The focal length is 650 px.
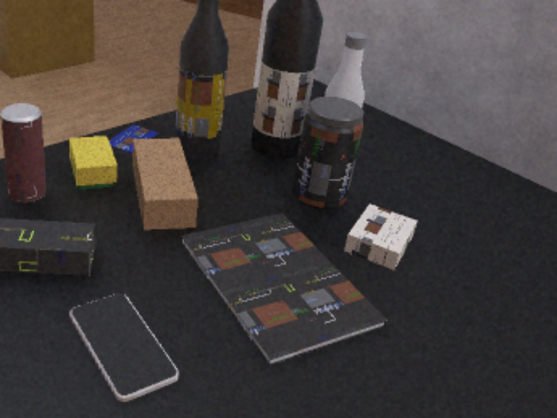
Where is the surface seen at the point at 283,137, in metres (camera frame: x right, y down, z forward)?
(0.007, -0.118, 1.085)

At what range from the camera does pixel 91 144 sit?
3.223 ft

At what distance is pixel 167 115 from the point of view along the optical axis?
118.8 centimetres

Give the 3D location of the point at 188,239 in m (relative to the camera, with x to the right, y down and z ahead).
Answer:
(-0.121, 0.040, 0.867)

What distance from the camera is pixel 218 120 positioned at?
3.427ft

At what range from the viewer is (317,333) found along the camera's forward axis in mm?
757

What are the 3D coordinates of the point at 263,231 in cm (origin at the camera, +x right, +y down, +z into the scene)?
(-2.1, 3.1, 90.7)

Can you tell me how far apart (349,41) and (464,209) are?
0.318m

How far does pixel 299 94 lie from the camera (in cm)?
104.8

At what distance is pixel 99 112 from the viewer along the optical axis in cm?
271.8

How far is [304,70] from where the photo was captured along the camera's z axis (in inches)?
40.43

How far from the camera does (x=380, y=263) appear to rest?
89.7 cm

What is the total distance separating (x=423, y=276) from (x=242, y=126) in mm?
460

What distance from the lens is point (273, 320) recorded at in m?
0.763
